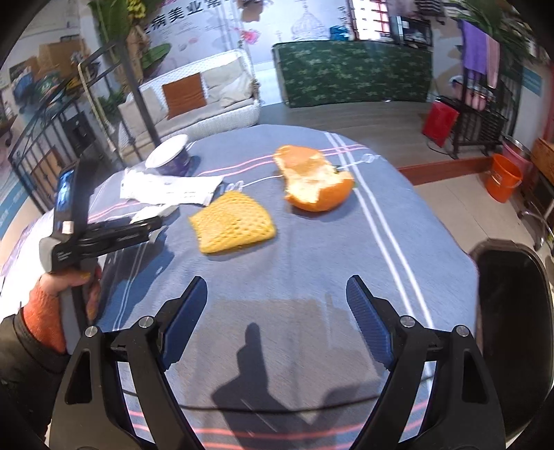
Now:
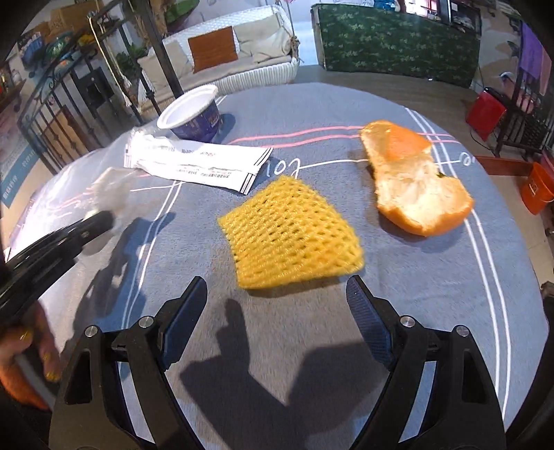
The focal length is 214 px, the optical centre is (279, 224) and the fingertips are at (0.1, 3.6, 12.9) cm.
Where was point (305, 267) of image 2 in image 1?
[239, 237]
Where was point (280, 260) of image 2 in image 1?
[225, 236]
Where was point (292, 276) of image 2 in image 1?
[232, 243]
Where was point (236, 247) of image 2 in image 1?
[199, 232]
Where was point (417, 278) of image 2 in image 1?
[315, 236]
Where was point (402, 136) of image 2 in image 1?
[295, 152]
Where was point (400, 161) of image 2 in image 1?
[304, 169]
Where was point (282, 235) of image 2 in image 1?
[226, 223]
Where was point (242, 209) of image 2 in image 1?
[203, 212]
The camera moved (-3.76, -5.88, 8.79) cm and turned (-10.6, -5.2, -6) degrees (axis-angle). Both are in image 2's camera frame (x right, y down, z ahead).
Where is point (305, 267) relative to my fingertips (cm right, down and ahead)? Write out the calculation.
Same point in image 1: (239, 237)
Lens distortion: small
Without the rotation = (239, 237) rotated by (10.6, 5.2, 6) degrees = (260, 194)
Disparity in y = 194 - 267 = -73 px
Pixels from centre = 194 - 224 = -30 px
Depth = (focal length * move down - pixels from centre * move ahead) / disparity = (214 * (-5.88) - (-30) * 8.79) / (-73) = (-1258.32 - (-263.7)) / (-73) = -994.62 / (-73) = 13.6 cm
Right of the camera = (x - centre x) * depth / focal length = (305 - 279) * 13.6 / 214 = 1.7 cm
Down from the camera = (y - centre y) * depth / focal length = (267 - 224) * 13.6 / 214 = 2.7 cm
From the fingertips = (right, down, depth) - fingertips = (1.7, 2.7, 13.6) - (0.1, 3.6, 12.9) = (1.6, -0.9, 0.7) cm
Is that point where the fingertips would close? maybe
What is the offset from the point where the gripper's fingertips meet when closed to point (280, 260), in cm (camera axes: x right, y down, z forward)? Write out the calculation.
Same point in image 1: (225, 236)
Lens distortion: small
Without the rotation = (225, 236) rotated by (10.6, 5.2, 6) degrees = (246, 192)
Disparity in y = 192 - 260 = -68 px
Pixels from centre = 192 - 224 = -32 px
Depth = (focal length * move down - pixels from centre * move ahead) / disparity = (214 * (-5.88) - (-32) * 8.79) / (-68) = (-1258.32 - (-281.28)) / (-68) = -977.04 / (-68) = 14.4 cm
Right of the camera = (x - centre x) * depth / focal length = (280 - 279) * 14.4 / 214 = 0.1 cm
Down from the camera = (y - centre y) * depth / focal length = (260 - 224) * 14.4 / 214 = 2.4 cm
From the fingertips = (right, down, depth) - fingertips = (0.1, 2.4, 14.4) - (0.1, 3.6, 12.9) = (0.0, -1.2, 1.5) cm
Is that point where the fingertips would close? no
